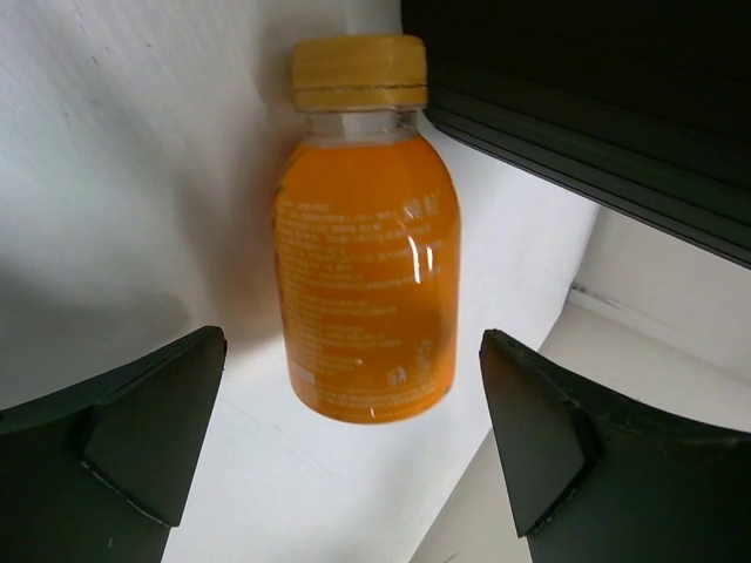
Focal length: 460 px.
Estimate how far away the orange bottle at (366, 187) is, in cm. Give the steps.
Physical size ≈ 11.7 cm
Edges: (366, 35), (366, 422)
Size in the image = 422 − 35 = 387 px
Depth = focal length × physical size ÷ size in the image = 460 × 11.7 ÷ 387 = 13.9 cm
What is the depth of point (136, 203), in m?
0.122
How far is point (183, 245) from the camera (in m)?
0.140
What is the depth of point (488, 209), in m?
0.343
